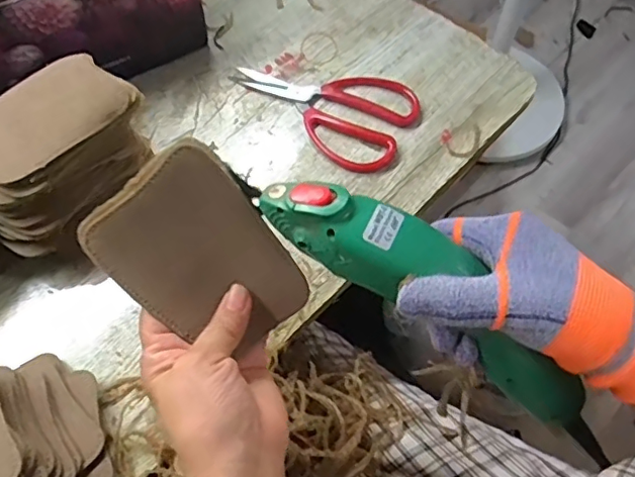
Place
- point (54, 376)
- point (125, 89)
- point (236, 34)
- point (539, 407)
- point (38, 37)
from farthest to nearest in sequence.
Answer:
point (236, 34) → point (38, 37) → point (125, 89) → point (54, 376) → point (539, 407)

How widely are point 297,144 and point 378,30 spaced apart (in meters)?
0.184

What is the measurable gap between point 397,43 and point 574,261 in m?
0.404

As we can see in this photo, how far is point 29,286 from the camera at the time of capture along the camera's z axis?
474 millimetres

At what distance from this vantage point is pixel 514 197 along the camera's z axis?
116.4 centimetres

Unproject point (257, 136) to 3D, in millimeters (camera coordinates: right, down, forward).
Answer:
(-59, -99, 551)

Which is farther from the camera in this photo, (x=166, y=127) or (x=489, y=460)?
(x=166, y=127)

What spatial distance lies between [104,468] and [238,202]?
209 mm

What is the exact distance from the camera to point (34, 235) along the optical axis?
443 mm

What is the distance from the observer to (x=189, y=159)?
1.011 feet

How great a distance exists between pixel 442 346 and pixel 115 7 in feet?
1.374

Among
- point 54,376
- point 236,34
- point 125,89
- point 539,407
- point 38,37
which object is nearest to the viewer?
point 539,407

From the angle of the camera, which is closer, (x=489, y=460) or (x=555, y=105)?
(x=489, y=460)

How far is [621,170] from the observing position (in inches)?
46.14

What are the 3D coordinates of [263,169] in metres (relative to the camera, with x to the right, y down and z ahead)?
(-0.051, -0.065, 0.529)

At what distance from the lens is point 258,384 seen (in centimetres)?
33.3

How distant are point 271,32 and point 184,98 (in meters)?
0.131

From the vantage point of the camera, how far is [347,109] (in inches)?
22.06

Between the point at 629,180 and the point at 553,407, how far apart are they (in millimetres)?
992

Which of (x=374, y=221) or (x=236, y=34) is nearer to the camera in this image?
(x=374, y=221)

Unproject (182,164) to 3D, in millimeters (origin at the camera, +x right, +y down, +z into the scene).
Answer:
(-74, -41, 309)

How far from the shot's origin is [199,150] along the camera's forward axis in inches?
12.12

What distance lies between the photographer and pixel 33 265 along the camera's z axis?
1.585 ft
